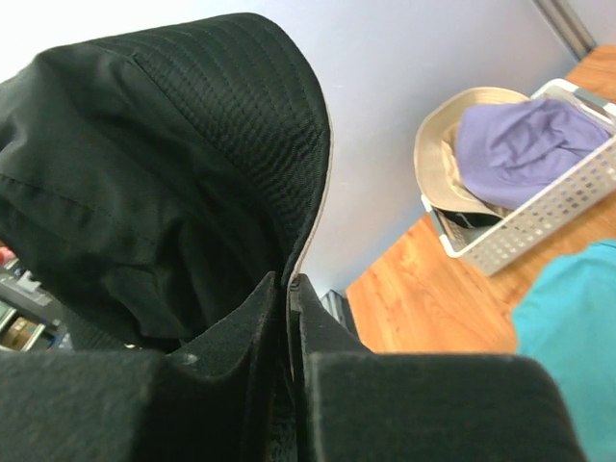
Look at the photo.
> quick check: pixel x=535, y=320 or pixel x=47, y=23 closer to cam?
For pixel x=535, y=320 versus pixel x=47, y=23, closer to the camera is pixel x=535, y=320.
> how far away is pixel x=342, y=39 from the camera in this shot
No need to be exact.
From the viewpoint of this photo, pixel x=342, y=39 is 76 cm away.
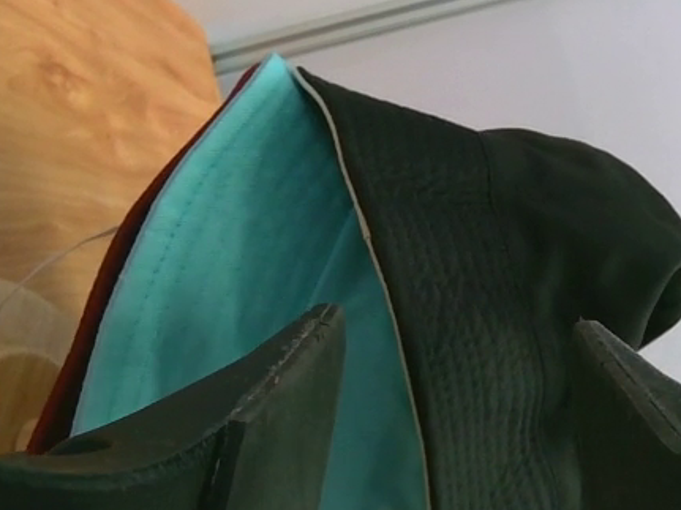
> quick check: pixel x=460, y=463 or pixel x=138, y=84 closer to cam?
For pixel x=460, y=463 versus pixel x=138, y=84, closer to the camera is pixel x=460, y=463.
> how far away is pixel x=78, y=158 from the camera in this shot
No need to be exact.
From the viewpoint of this photo, pixel x=78, y=158 is 45 cm away.
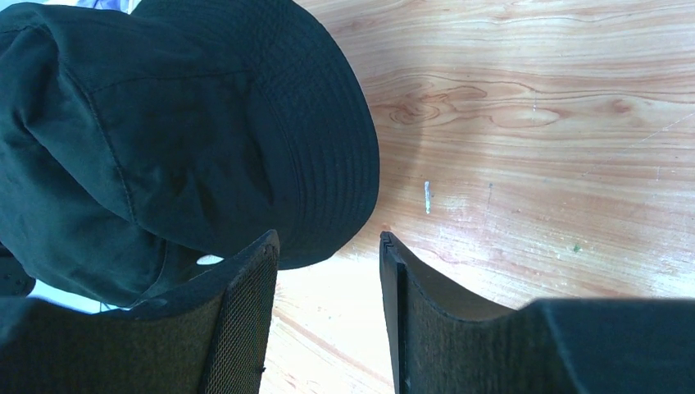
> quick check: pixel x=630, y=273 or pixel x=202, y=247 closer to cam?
For pixel x=630, y=273 versus pixel x=202, y=247, closer to the camera is pixel x=202, y=247.
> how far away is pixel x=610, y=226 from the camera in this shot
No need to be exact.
From the viewpoint of this photo, pixel x=610, y=226 is 21 cm away.
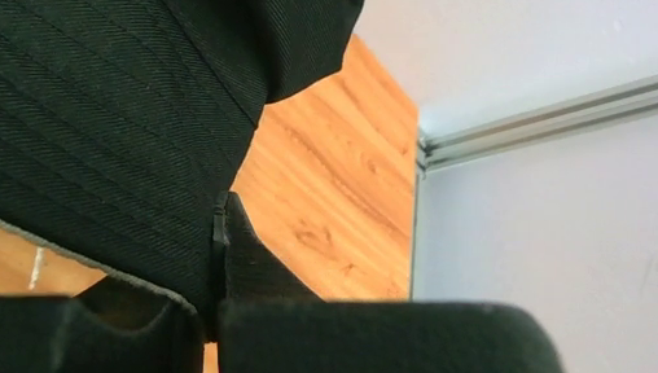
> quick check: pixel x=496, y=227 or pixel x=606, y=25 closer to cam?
For pixel x=496, y=227 versus pixel x=606, y=25, closer to the camera is pixel x=606, y=25.
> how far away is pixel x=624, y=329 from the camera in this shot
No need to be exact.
From the viewpoint of this photo, pixel x=624, y=329 is 57 cm away.
